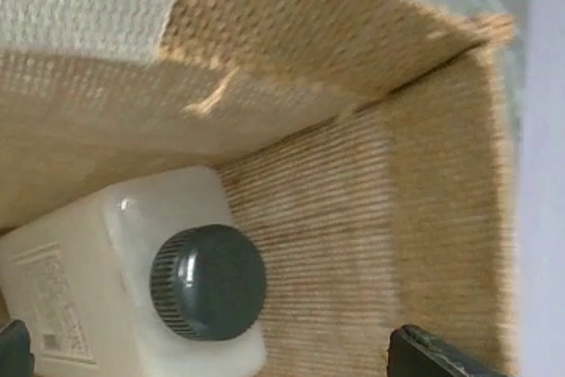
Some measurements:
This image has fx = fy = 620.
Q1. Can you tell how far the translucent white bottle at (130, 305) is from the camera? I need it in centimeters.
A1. 18.8 cm

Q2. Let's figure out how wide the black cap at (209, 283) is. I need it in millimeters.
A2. 35 mm

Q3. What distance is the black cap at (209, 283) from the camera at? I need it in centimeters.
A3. 18.3 cm

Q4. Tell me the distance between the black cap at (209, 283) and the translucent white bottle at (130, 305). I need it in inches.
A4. 1.0 in

